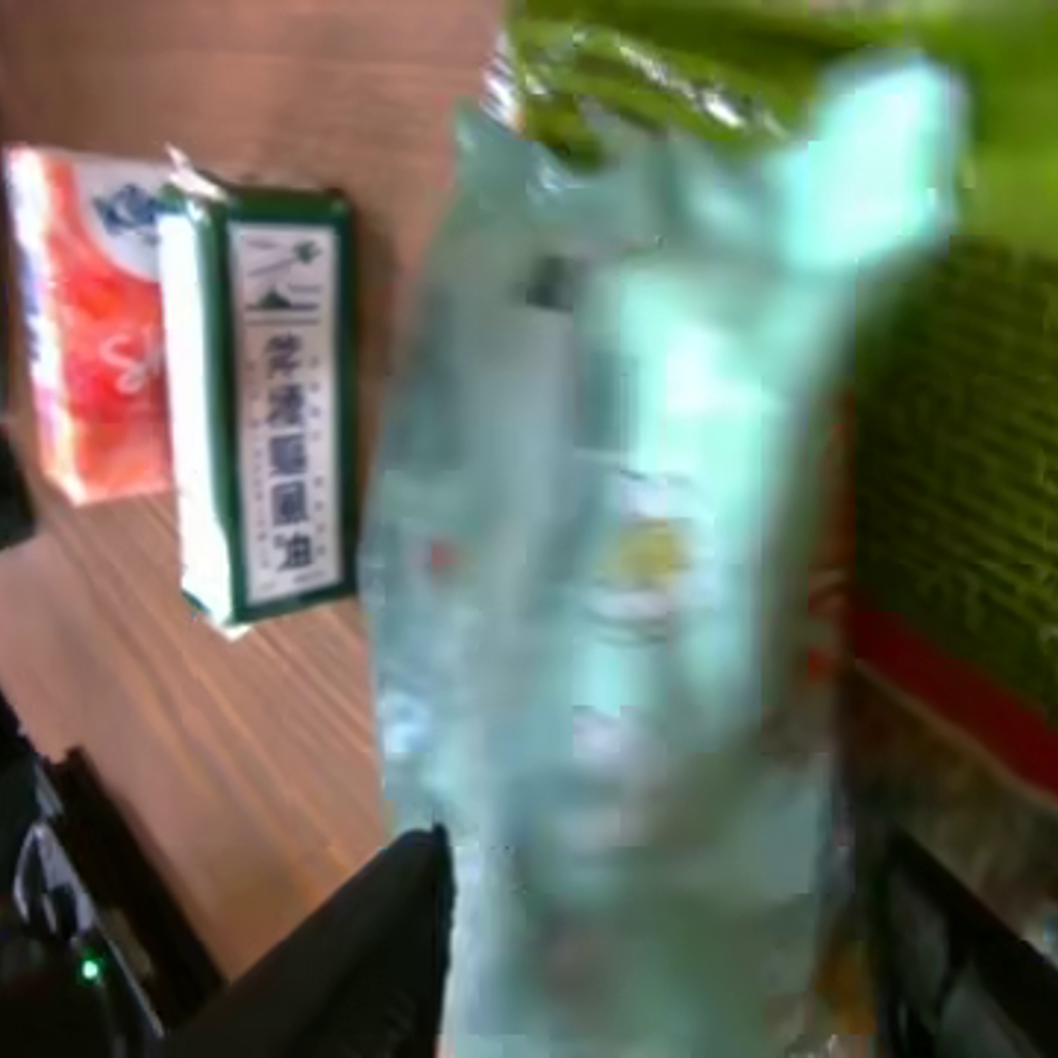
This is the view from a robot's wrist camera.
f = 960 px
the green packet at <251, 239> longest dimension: 3.6 inches
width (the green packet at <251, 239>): 1.5 inches
